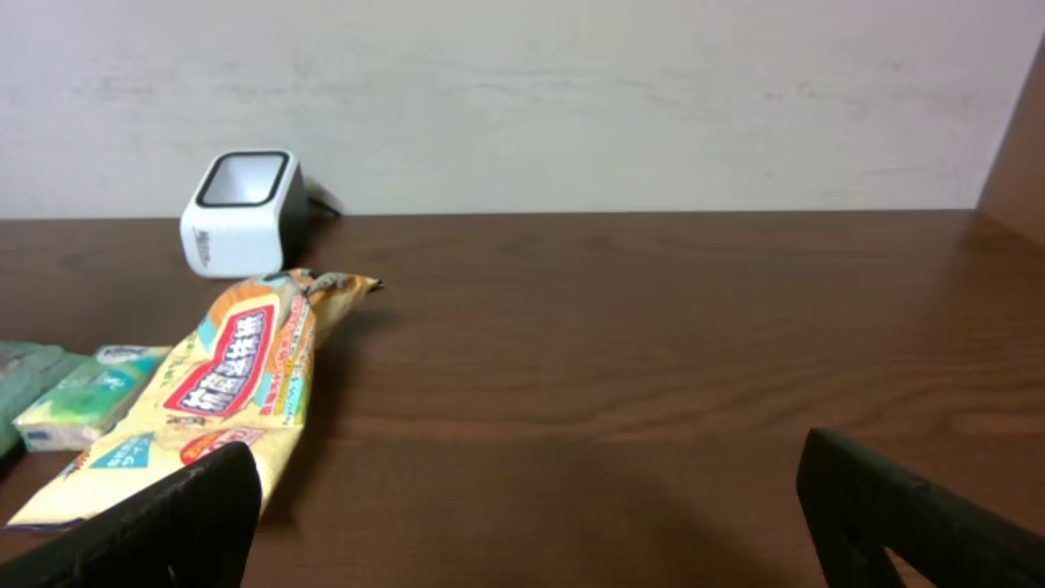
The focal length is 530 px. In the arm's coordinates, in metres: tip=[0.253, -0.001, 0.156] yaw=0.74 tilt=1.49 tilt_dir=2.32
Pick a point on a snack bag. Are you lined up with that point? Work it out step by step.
Snack bag: pixel (222, 397)
Going straight down, the gripper lands: below the image
Offset right in the image ≈ -0.172 m
Offset up in the image ≈ 0.166 m
Image right, in the arm's axes = (cos(yaw), sin(yaw)) = (cos(0.74), sin(0.74)) = (0.738, 0.674)
Image up, in the arm's axes = (-sin(yaw), cos(yaw)) = (-0.674, 0.738)
Move = offset right × image right + offset up × image up = -0.172 × (0.738, 0.674) + 0.166 × (-0.674, 0.738) = (-0.239, 0.007) m
New position = tip + move = (0.253, -0.001) + (-0.239, 0.007) = (0.014, 0.006) m
Length of the move = √((-0.239)² + 0.007²) = 0.239 m
Lined up (within 0.02 m)? 0.239 ≥ 0.02, so no
